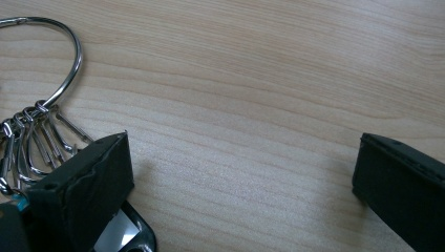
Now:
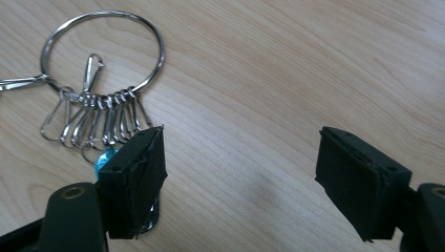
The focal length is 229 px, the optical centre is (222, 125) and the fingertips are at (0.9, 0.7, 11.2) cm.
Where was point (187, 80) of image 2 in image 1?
[122, 73]
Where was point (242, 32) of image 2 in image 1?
[179, 1]
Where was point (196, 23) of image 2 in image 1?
[119, 8]
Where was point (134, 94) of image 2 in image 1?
[47, 109]
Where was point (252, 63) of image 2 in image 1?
[200, 31]
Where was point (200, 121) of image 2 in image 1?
[153, 117]
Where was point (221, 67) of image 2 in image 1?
[163, 46]
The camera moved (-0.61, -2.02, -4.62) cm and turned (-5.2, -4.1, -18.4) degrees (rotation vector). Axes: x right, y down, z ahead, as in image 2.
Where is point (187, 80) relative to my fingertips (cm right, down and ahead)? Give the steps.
In image 1: (122, 73)
Lens distortion: small
Corrected for the turn = (122, 73) rotated by (5.2, 4.1, 18.4) degrees = (163, 26)
Parallax in y = 26 − 80 = -54 px
Pixels from centre = 26 − 125 = -99 px
Depth = (focal length × move down − pixels from centre × move ahead) / parallax = (229 × (-2.02) − (-99) × (-4.62)) / (-54) = (-462.58 − 457.38) / (-54) = -919.96 / (-54) = 17.0 cm
Right of the camera = (x − centre x) × depth / focal length = (187 − 222) × 17.0 / 229 = -2.6 cm
Down from the camera = (y − centre y) × depth / focal length = (80 − 125) × 17.0 / 229 = -3.3 cm
From the fingertips = (right, down, depth) − fingertips = (-2.6, -3.3, 17.0) − (0.9, 0.7, 11.2) = (-3.5, -4.0, 5.8) cm
Is that point where the fingertips would close? no
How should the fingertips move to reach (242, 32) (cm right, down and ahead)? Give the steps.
In image 1: (179, 1)
Lens distortion: small
Corrected for the turn = (179, 1) rotated by (5.2, 4.1, 18.4) degrees = (240, -32)
Parallax in y = -32 − 32 = -64 px
Pixels from centre = -32 − 125 = -157 px
Depth = (focal length × move down − pixels from centre × move ahead) / parallax = (229 × (-2.02) − (-157) × (-4.62)) / (-64) = (-462.58 − 725.34) / (-64) = -1187.92 / (-64) = 18.6 cm
Right of the camera ≈ 1.7 cm
Down from the camera ≈ -7.7 cm
From the fingertips = (right, down, depth) − fingertips = (1.7, -7.7, 18.6) − (0.9, 0.7, 11.2) = (0.8, -8.4, 7.4) cm
Is that point where the fingertips would close? no
